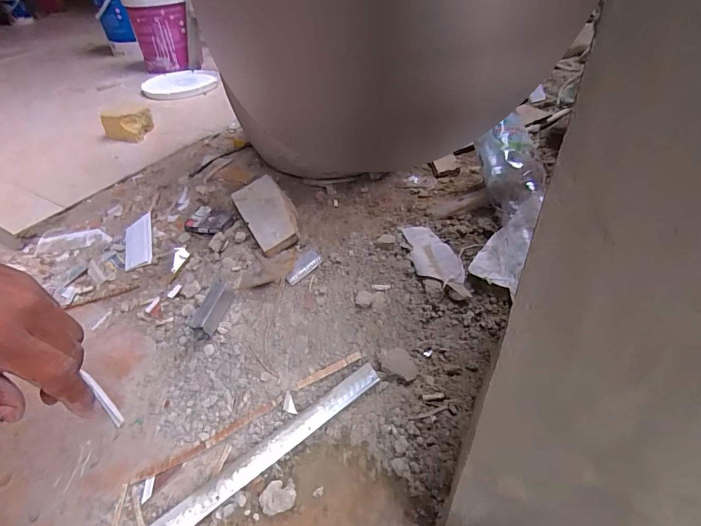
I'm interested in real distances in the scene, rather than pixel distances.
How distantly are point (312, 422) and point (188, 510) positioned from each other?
0.172 metres

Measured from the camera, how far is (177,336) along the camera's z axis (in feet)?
2.131

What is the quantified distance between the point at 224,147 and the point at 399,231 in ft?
2.091

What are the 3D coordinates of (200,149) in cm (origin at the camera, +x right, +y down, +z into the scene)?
(-42.4, -31.9, 110.6)

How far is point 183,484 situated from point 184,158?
0.828 meters

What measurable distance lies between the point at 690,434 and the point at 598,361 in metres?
0.048

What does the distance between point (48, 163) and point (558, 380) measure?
1362 millimetres

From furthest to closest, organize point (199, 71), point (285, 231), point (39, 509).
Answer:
1. point (199, 71)
2. point (285, 231)
3. point (39, 509)

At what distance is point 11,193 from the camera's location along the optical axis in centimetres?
98.4

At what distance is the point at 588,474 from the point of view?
0.763 feet

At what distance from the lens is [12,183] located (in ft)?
3.266

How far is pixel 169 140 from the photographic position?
1188 mm

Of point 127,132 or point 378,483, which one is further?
point 127,132

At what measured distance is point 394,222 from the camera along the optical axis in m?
0.755

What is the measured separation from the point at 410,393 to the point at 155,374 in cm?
38.4

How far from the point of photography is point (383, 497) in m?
0.481

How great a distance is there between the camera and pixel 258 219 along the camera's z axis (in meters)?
0.782

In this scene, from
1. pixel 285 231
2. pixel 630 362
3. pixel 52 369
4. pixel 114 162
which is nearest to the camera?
pixel 630 362

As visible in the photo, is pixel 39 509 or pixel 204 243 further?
pixel 204 243

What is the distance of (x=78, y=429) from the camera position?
0.531 meters

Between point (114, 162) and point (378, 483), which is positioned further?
point (114, 162)

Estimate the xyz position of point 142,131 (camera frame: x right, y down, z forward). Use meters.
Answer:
(-0.629, -0.398, 1.174)

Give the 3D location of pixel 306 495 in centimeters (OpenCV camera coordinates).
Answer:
(-5.4, 27.7, 47.9)
